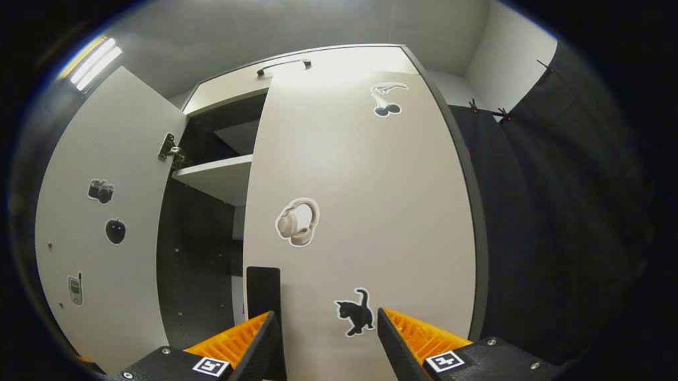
Input: Looking at this photo, is the surface at [287, 363] or the surface at [165, 93] farther from where the picture was taken?
Output: surface at [165, 93]
Input: Tell me how far into the scene the surface at [429, 90] sits, measured from the camera. Use millimetres. A rough figure will do. Number only.
Output: 291
Input: please estimate depth for the surface at [268, 139]
Use millimetres. A rough figure will do. Number only.
Output: 282
Input: Where along the depth axis is the surface at [299, 302], counting from the camera in millimetres? A rough figure will do. Number only.
Output: 191
Input: Estimate the distance between the camera and the surface at [348, 143]. Use millimetres. A rough figure will do. Number only.
Output: 260
Input: What depth does the camera see the surface at [294, 223] at in millimetres? A rough figure will do. Number only.
Output: 226
